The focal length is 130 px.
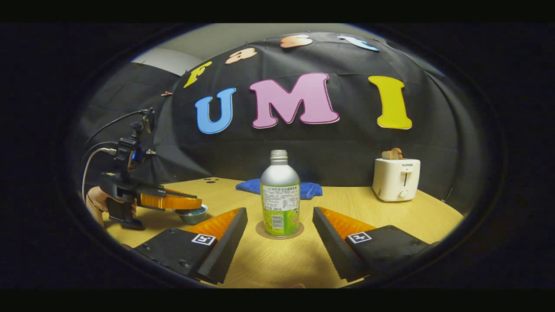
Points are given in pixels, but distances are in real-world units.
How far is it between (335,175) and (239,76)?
2.483 feet

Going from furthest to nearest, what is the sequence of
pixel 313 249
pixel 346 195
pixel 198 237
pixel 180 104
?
pixel 180 104
pixel 346 195
pixel 313 249
pixel 198 237

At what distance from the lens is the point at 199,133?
67.7cm

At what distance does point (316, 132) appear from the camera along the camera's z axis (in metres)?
0.51

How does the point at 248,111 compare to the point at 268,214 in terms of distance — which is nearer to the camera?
the point at 268,214

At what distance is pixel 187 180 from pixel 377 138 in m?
1.15

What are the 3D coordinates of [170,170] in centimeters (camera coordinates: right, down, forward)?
(-75.3, 3.6, 67.2)

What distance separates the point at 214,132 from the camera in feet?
2.15

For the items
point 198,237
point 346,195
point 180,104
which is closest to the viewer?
point 198,237

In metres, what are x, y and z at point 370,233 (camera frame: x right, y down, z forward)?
(0.070, 0.058, 0.064)

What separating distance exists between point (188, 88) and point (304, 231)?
100.3cm

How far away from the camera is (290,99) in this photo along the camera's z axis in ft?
1.61

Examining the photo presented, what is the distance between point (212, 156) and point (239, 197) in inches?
16.77

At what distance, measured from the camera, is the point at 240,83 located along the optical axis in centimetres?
52.7

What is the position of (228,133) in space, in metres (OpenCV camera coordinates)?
(-0.260, -0.197, 0.641)

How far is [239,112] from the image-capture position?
581 mm

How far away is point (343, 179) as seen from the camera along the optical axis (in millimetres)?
538

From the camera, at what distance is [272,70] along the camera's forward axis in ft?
1.51

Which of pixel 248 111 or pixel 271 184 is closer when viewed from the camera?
pixel 271 184

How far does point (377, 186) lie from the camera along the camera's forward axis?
14.18 inches

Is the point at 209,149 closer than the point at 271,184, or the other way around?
the point at 271,184

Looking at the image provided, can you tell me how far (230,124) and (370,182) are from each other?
2.502 ft

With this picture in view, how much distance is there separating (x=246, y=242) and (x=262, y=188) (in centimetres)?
12.1
